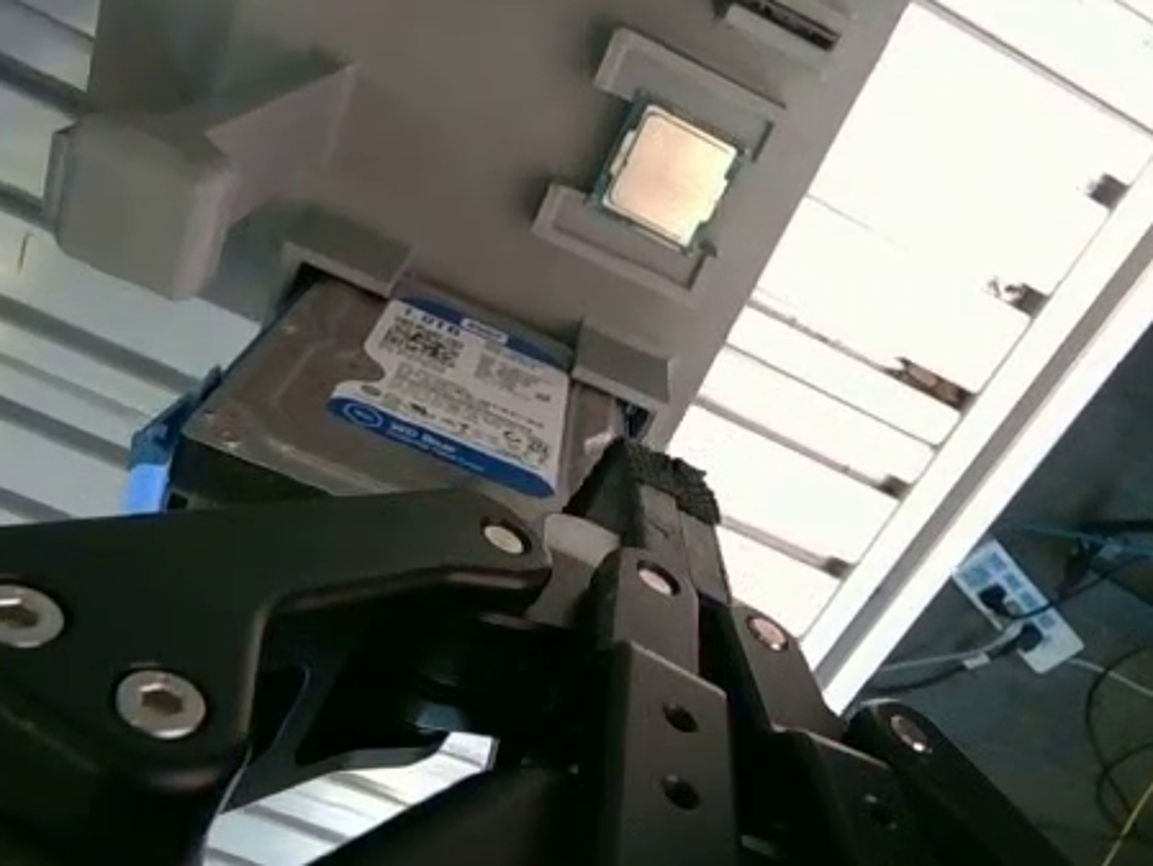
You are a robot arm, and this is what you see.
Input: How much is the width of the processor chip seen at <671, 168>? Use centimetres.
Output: Around 3.4 centimetres, I'd say.
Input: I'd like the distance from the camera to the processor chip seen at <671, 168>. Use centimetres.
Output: I'd say 30.6 centimetres.
